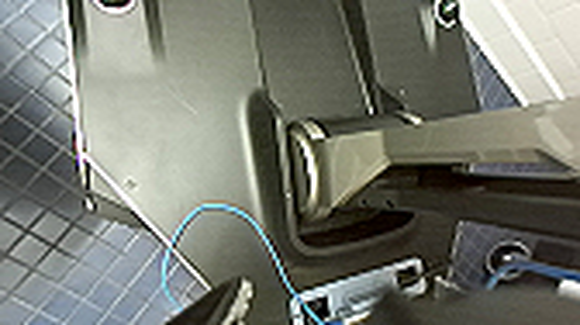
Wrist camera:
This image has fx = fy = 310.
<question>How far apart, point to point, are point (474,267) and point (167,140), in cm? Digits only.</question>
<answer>103.8</answer>
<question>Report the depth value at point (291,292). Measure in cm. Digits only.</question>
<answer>38.3</answer>
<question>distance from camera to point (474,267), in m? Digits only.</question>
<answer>0.994</answer>
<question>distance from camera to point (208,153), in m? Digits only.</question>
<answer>0.381</answer>
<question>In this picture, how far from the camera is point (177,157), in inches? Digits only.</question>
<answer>14.5</answer>
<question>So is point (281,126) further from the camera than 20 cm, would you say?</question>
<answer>yes</answer>
